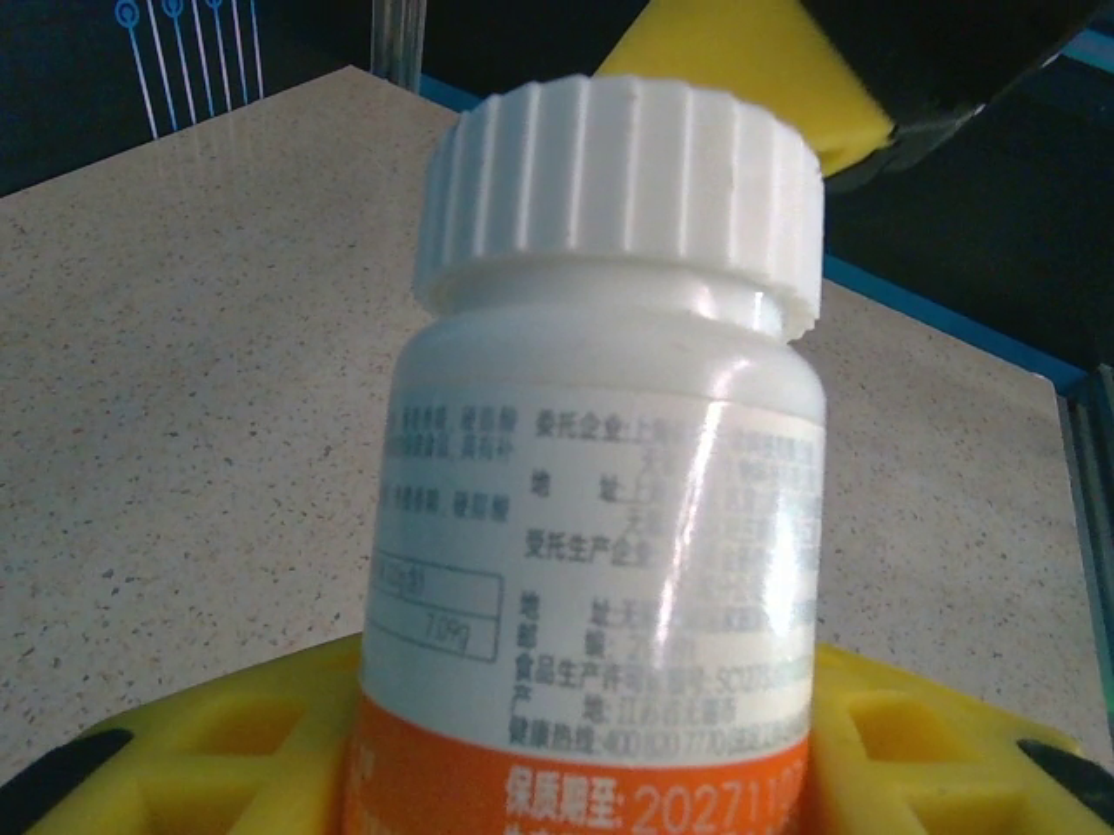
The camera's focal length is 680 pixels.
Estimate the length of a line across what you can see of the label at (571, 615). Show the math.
Real span ≈ 4.1 cm
Edge pixels: (370, 605), (811, 629)
Apparent span = √((811 − 370)² + (629 − 605)²) = 442 px
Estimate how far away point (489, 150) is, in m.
0.061
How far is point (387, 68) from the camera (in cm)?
68.1
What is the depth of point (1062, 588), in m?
0.402
